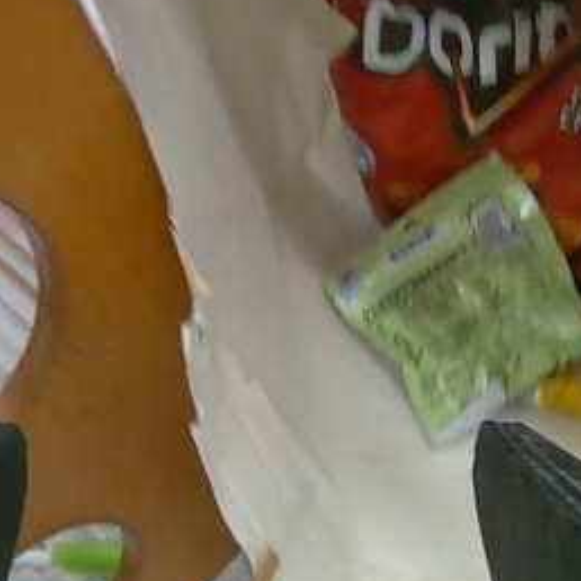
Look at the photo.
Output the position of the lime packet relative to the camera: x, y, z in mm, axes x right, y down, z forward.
(69, -14, 345)
